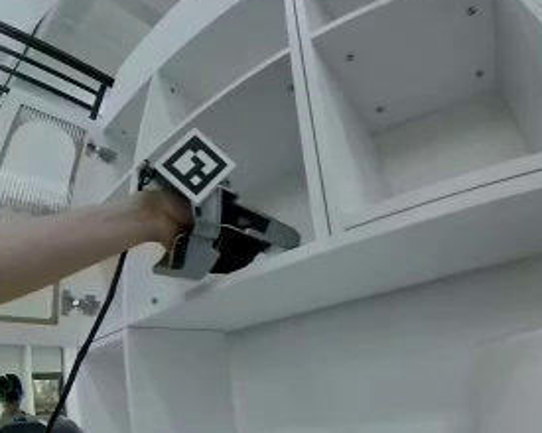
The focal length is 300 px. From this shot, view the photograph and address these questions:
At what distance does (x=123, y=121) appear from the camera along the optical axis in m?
0.929

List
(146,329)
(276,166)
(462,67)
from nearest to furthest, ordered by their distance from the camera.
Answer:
(462,67)
(146,329)
(276,166)

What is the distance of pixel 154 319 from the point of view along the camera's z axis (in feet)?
1.548

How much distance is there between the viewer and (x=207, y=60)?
77.9 cm

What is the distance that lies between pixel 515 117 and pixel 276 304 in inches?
19.95

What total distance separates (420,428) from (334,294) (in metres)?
0.257

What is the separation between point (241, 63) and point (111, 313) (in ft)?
2.312

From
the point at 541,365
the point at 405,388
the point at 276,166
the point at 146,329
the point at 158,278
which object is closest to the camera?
the point at 541,365

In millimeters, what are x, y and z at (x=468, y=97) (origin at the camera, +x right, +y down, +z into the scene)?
(339, -241, 480)

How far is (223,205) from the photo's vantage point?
0.364 meters

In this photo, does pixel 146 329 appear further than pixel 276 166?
No

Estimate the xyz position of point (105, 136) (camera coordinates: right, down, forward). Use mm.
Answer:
(-512, -263, 944)

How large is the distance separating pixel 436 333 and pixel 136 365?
19.70 inches

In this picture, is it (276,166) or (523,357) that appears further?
(276,166)

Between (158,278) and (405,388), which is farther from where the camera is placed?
(158,278)

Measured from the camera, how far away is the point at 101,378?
617 millimetres

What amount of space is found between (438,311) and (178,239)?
14.97 inches

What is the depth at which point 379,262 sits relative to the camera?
32.0 cm

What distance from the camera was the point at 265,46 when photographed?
0.749 m

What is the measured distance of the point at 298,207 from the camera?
0.638m

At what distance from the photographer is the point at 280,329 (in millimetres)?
555

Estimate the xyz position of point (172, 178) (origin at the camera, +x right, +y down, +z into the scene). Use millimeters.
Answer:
(-105, -43, 337)

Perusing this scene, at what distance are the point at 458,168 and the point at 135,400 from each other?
26.40 inches
